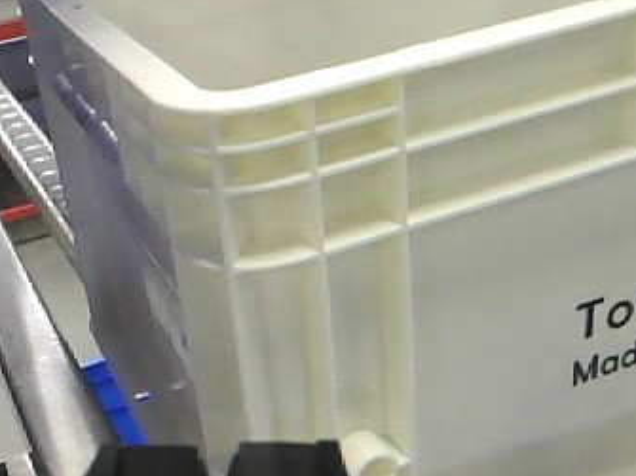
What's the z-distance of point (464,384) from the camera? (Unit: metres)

0.330 metres from the camera.

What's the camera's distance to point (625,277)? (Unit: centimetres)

About 34.4 centimetres from the camera.

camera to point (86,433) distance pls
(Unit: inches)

16.5 inches, roughly.

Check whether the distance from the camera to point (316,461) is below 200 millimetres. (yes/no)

yes

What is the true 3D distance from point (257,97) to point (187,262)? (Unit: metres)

I'd say 0.059 metres.

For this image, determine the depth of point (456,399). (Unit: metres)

Looks like 0.332 metres.

